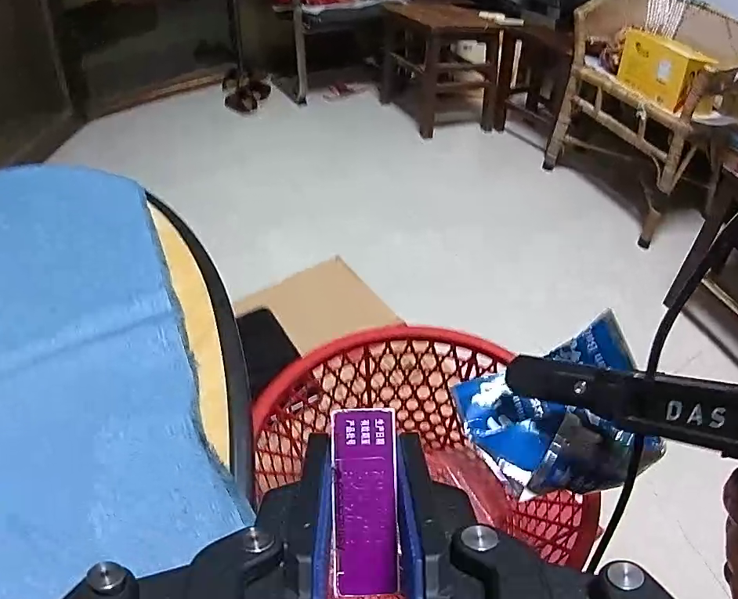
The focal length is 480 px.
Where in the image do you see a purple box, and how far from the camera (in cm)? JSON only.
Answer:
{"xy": [366, 516], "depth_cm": 10.6}

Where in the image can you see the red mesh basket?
(421,367)

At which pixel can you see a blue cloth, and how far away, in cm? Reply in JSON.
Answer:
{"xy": [5, 375], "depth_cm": 27.7}

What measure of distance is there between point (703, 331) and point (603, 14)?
3.604ft

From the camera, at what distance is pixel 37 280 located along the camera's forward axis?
1.151ft

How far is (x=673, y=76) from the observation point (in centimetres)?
109.5

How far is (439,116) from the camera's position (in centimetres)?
199.7

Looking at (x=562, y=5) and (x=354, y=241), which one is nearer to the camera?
(x=354, y=241)

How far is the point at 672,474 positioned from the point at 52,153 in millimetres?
2658

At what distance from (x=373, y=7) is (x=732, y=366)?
73.69 inches

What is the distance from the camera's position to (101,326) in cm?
31.3

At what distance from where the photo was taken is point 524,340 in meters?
1.111

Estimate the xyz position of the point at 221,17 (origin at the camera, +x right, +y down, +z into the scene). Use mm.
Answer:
(-812, -1598, 2279)

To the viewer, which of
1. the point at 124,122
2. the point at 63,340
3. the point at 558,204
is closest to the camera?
the point at 63,340

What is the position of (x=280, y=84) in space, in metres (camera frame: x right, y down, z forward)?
(-0.445, -1.110, 2.276)

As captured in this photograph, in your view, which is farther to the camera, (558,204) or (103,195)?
(558,204)

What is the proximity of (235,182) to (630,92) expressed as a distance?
1346mm

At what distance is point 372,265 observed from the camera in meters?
1.296

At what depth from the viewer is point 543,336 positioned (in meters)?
1.120

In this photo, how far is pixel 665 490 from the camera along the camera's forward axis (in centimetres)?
81.6
